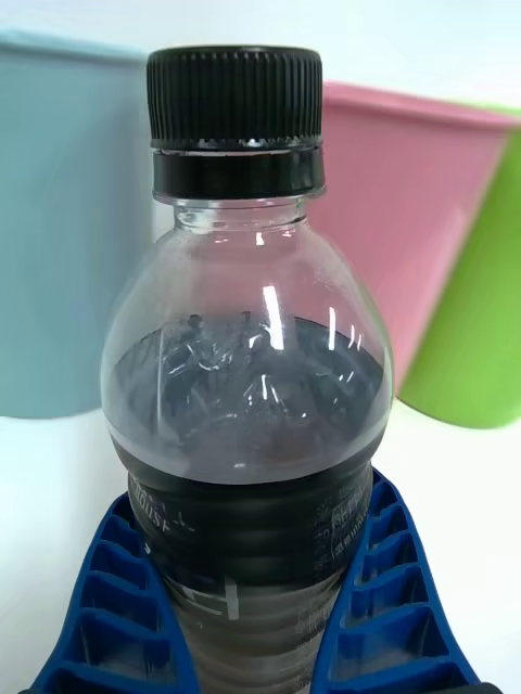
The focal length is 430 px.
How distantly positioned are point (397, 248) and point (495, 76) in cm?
40.9

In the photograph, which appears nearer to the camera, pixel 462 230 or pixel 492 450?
pixel 462 230

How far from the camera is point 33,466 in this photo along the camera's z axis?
26.4 cm

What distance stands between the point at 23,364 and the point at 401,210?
0.24 metres

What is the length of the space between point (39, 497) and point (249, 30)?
1.286ft

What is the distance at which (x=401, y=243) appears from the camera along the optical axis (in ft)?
0.61

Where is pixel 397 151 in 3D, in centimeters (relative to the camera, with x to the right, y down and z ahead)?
(5.2, -7.5, 16.0)

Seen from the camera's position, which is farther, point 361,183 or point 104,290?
point 104,290

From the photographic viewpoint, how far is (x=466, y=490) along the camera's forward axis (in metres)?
0.30

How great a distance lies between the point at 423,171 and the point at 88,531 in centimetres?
24.2

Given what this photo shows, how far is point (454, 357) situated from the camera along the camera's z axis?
0.32 metres

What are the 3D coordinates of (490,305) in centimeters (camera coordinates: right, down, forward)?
(16.0, -3.1, 29.4)

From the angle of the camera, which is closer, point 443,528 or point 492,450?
point 443,528

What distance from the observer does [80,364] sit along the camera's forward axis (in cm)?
28.2

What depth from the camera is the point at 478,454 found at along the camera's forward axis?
328mm

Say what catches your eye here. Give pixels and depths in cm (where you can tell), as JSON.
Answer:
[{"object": "bottle", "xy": [248, 401]}, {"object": "light blue bin", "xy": [65, 228], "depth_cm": 23.1}]

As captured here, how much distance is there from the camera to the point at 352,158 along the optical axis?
162mm

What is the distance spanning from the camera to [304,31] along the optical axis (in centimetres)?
37.1
